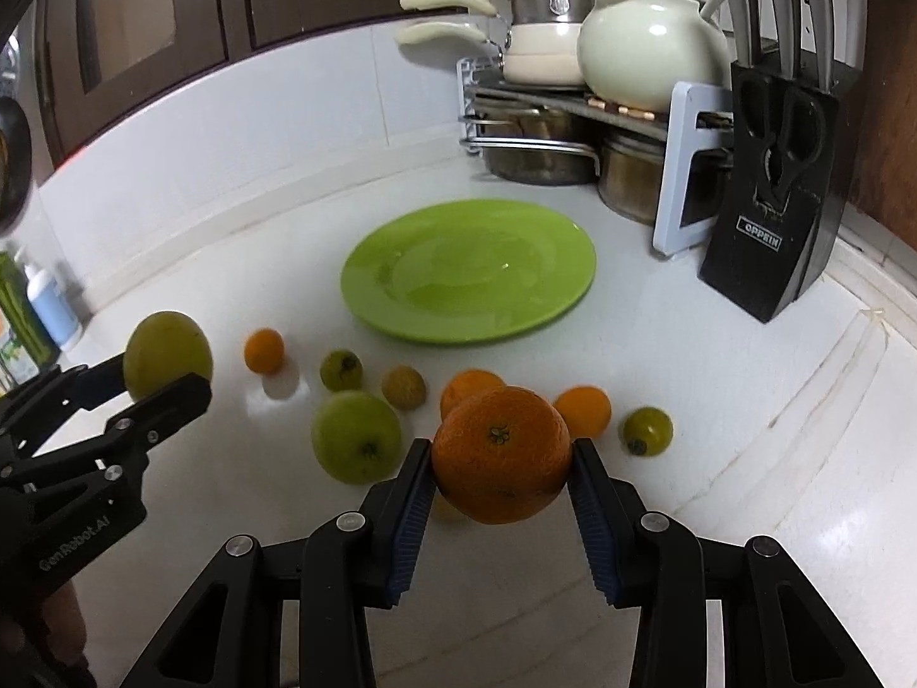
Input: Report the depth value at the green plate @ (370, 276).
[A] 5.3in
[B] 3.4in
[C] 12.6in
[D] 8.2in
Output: C
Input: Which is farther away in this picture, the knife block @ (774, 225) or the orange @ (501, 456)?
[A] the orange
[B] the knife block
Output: B
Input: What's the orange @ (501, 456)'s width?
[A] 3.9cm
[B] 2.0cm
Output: A
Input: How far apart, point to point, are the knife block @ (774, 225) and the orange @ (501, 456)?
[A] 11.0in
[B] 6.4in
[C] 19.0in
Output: A
